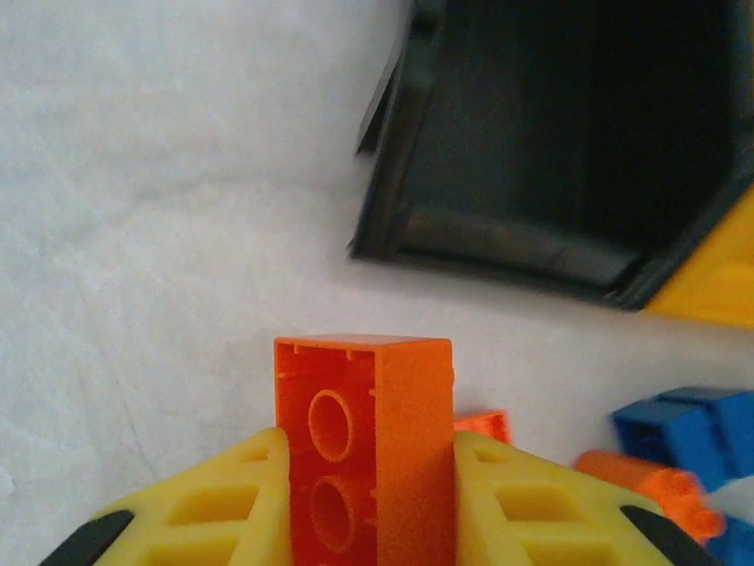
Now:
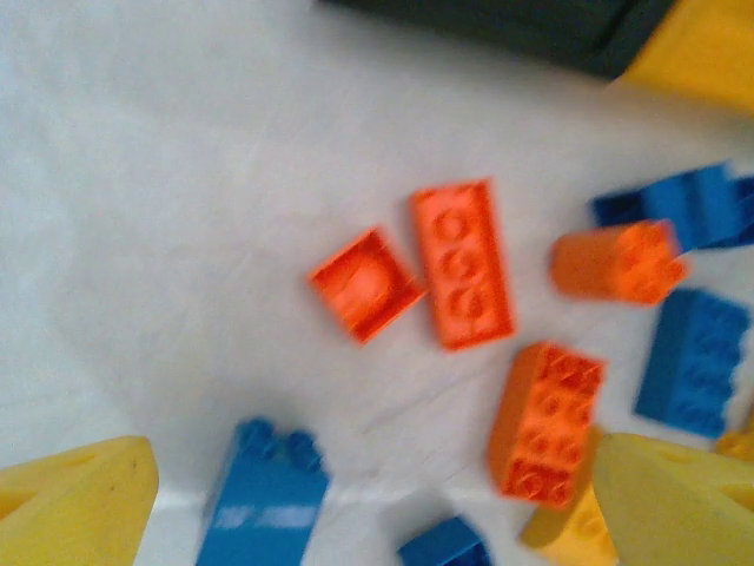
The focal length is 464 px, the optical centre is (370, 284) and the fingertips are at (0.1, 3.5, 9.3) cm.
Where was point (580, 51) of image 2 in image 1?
[598, 293]
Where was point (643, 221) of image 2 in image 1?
[667, 467]
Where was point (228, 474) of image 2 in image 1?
out of view
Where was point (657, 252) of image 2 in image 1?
[684, 502]
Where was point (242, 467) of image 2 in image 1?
out of view
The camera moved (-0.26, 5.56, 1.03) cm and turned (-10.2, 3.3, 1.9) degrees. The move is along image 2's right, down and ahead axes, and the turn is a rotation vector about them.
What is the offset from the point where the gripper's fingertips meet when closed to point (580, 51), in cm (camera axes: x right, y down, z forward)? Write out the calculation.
In image 1: (598, 293)
Lens distortion: small
Corrected for the turn = (598, 293) rotated by (10.2, -3.3, -1.9) degrees = (567, 204)
Shift in y = 204 - 51 = 153 px
Pixels from centre = 204 - 284 = -80 px
Depth = (focal length * move down - pixels from centre * move ahead) / shift = (464 * 5.56 - (-80) * 1.03) / 153 = (2579.84 - (-82.4)) / 153 = 2662.24 / 153 = 17.4 cm
Right of the camera ≈ 8.0 cm
Down from the camera ≈ -8.9 cm
From the fingertips = (right, down, depth) - fingertips = (8.0, -8.9, 17.4) - (0.1, 3.5, 9.3) = (7.9, -12.4, 8.1) cm
Between the fingers? no
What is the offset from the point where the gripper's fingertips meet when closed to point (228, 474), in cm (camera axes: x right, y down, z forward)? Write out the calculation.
In image 1: out of view, so can't triangulate
Estimated depth ≈ 14.0 cm
Right of the camera = (x - centre x) * depth / focal length = (228 - 370) * 14.0 / 464 = -4.3 cm
Down from the camera = (y - centre y) * depth / focal length = (474 - 284) * 14.0 / 464 = 5.7 cm
From the fingertips = (right, down, depth) - fingertips = (-4.3, 5.7, 14.0) - (0.1, 3.5, 9.3) = (-4.4, 2.2, 4.7) cm
Between the fingers? no
